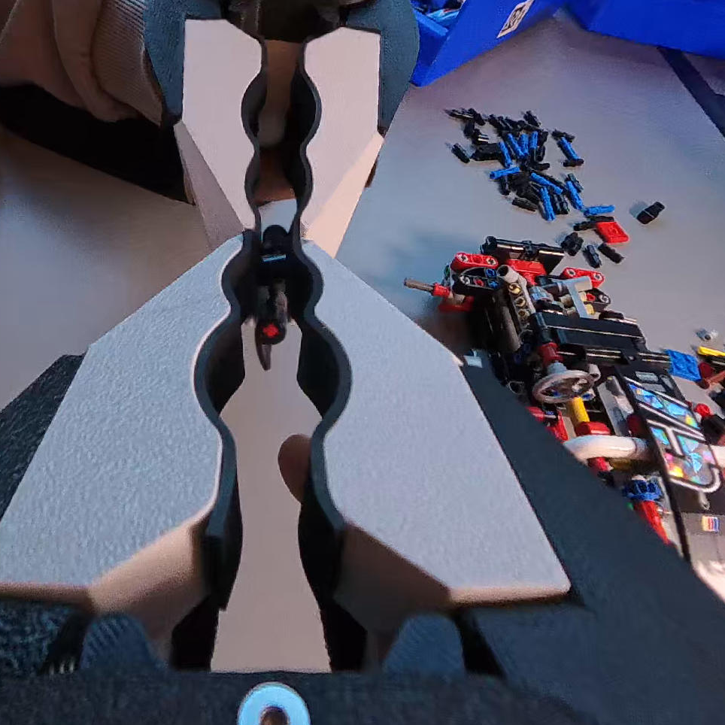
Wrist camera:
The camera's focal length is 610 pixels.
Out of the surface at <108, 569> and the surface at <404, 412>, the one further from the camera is the surface at <404, 412>.
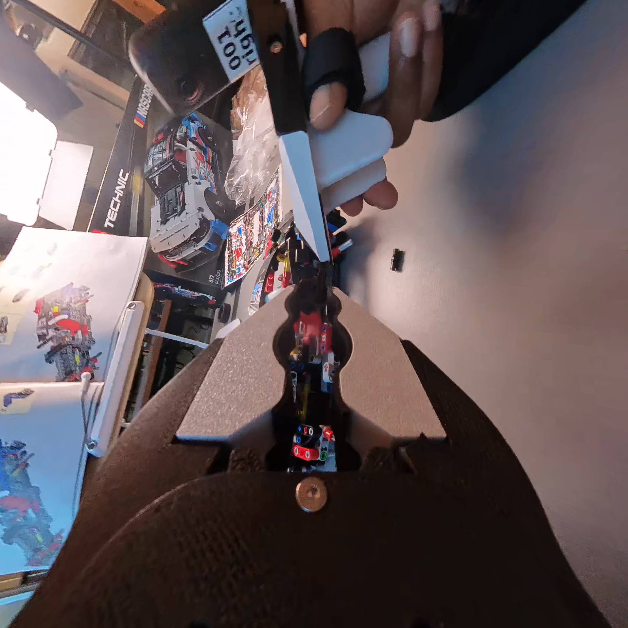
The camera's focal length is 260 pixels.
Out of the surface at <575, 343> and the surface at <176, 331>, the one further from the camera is the surface at <176, 331>.
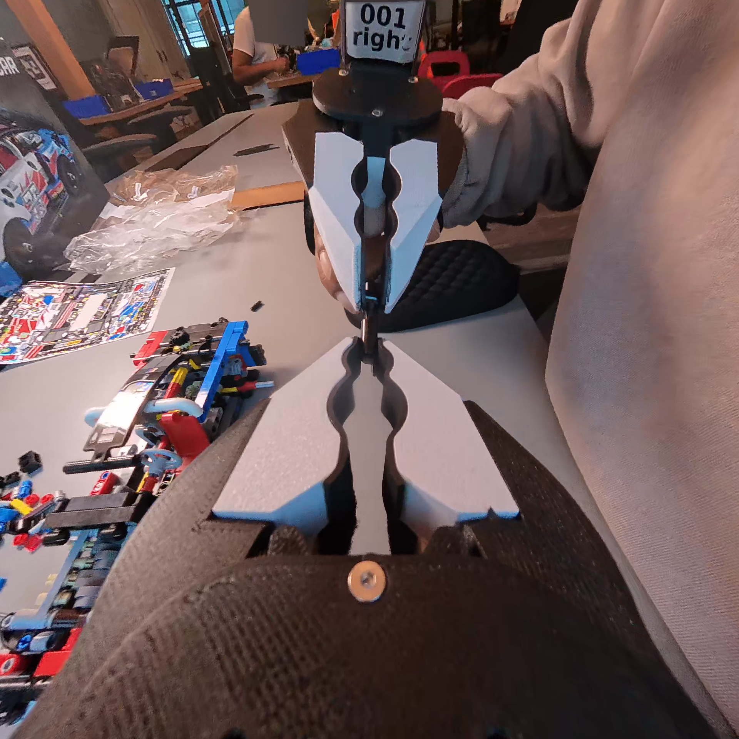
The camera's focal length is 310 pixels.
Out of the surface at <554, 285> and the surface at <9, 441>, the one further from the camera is the surface at <554, 285>.
